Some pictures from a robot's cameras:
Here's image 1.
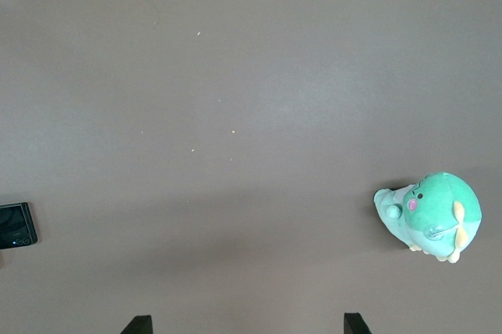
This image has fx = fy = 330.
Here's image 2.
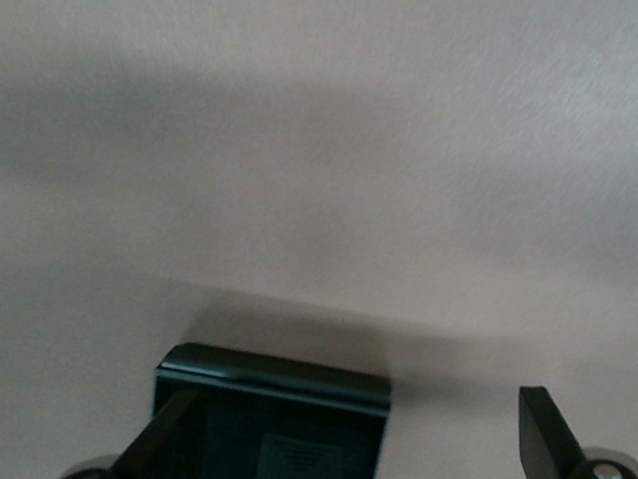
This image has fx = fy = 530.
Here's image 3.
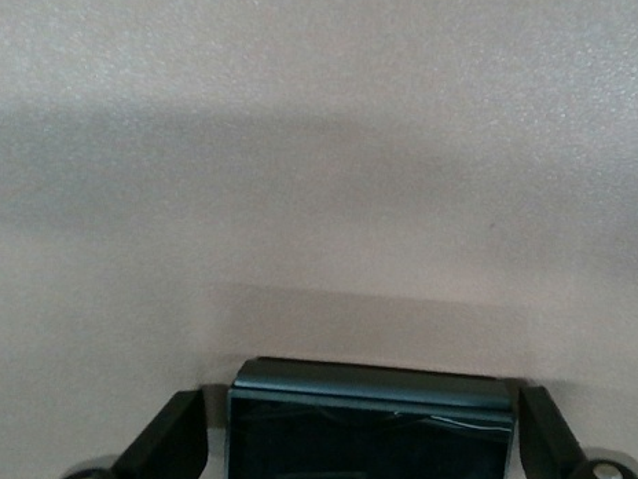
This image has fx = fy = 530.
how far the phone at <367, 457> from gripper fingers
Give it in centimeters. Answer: 3.2 centimetres.
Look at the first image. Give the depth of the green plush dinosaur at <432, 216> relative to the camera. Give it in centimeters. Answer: 45.2 centimetres.
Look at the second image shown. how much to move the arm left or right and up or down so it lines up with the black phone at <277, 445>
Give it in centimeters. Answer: 2.6 centimetres left, 1.3 centimetres down.
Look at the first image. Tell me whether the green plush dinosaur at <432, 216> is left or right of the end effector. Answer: Right.
